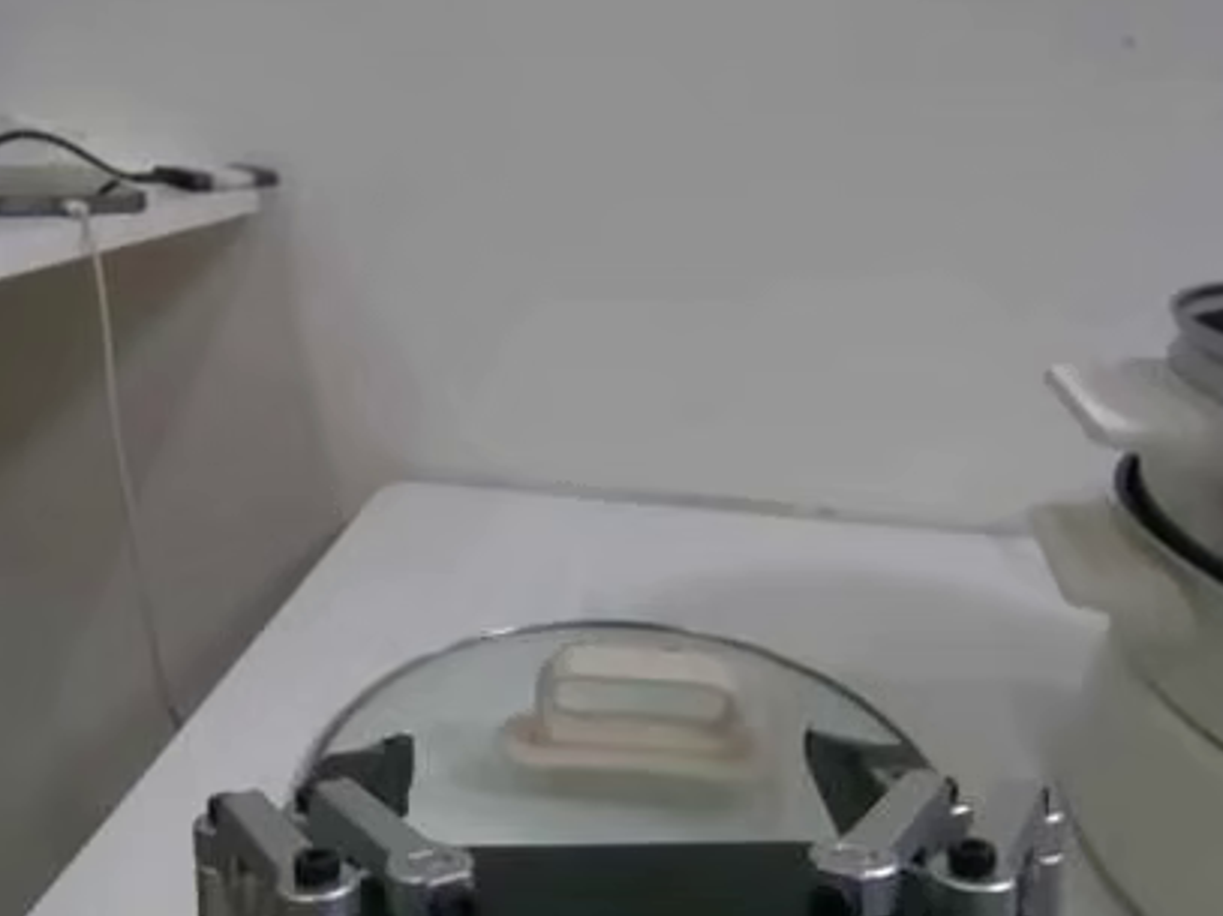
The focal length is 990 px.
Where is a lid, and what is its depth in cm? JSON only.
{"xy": [602, 731], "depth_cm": 41.4}
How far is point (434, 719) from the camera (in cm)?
47.5
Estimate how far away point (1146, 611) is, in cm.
34.2
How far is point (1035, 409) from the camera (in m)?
0.674
